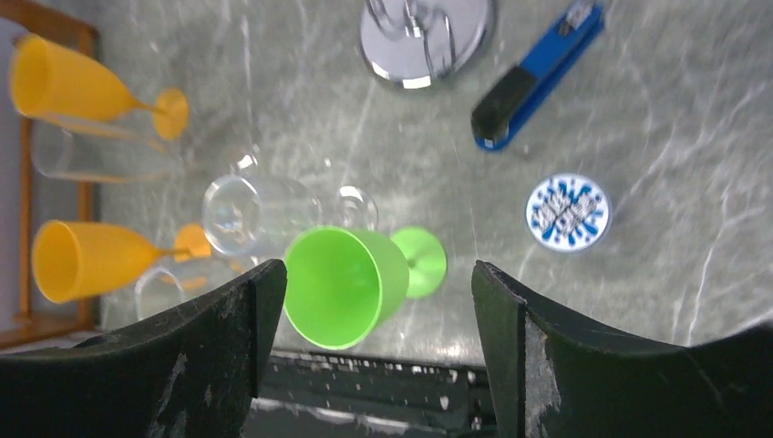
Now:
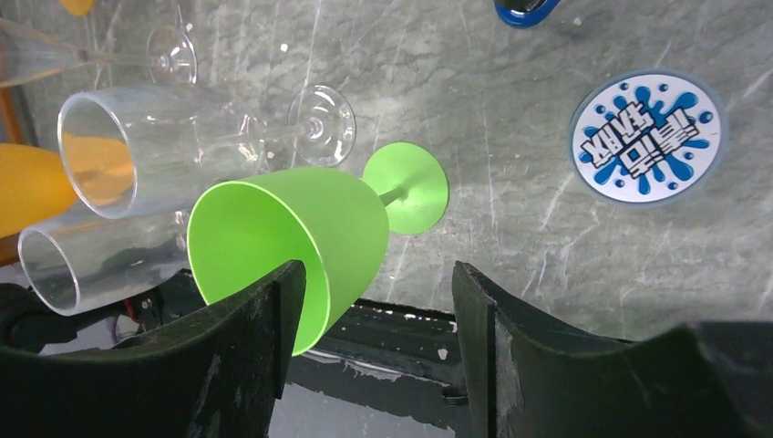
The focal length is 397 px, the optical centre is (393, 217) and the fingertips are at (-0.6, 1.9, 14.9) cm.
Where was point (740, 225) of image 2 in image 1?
[647, 277]
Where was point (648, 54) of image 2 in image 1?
[571, 169]
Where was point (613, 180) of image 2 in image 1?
[553, 238]
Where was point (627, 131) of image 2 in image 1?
[557, 207]
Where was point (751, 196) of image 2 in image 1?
[649, 254]
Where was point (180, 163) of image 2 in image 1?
[281, 222]
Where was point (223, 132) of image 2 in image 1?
[302, 208]
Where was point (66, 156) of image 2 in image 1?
[211, 216]
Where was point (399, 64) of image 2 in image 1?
[411, 174]
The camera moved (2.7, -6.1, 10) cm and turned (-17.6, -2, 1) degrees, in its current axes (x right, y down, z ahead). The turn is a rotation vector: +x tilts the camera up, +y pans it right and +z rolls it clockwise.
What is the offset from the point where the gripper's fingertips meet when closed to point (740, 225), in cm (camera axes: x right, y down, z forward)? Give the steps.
In image 1: (647, 277)
Lens distortion: small
Corrected for the turn = (647, 277) rotated by (17.6, 2, -1) degrees = (668, 149)
Shift in y = 149 − 225 = -76 px
Pixels from centre = 149 − 217 = -68 px
Depth = (focal length × move down − pixels from centre × move ahead) / shift = (397 × (-6.1) − (-68) × 10) / (-76) = (-2421.7 − (-680)) / (-76) = -1741.7 / (-76) = 22.9 cm
Right of the camera ≈ 20.3 cm
Down from the camera ≈ 0.5 cm
From the fingertips = (right, down, depth) − fingertips = (20.3, 0.5, 22.9) − (-0.6, 1.9, 14.9) = (20.9, -1.4, 8.0) cm
Is that point where the fingertips would close? no
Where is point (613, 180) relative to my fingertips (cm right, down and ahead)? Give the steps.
In image 1: (553, 238)
Lens distortion: small
Corrected for the turn = (553, 238) rotated by (17.6, 2, -1) degrees = (574, 110)
Shift in y = 110 − 180 = -70 px
Pixels from centre = 110 − 217 = -107 px
Depth = (focal length × move down − pixels from centre × move ahead) / shift = (397 × (-6.1) − (-107) × 10) / (-70) = (-2421.7 − (-1070)) / (-70) = -1351.7 / (-70) = 19.3 cm
Right of the camera = (x − centre x) × depth / focal length = (613 − 393) × 19.3 / 397 = 10.7 cm
Down from the camera = (y − centre y) × depth / focal length = (180 − 217) × 19.3 / 397 = -1.8 cm
From the fingertips = (right, down, depth) − fingertips = (10.7, -1.8, 19.3) − (-0.6, 1.9, 14.9) = (11.3, -3.7, 4.4) cm
Is that point where the fingertips would close? no
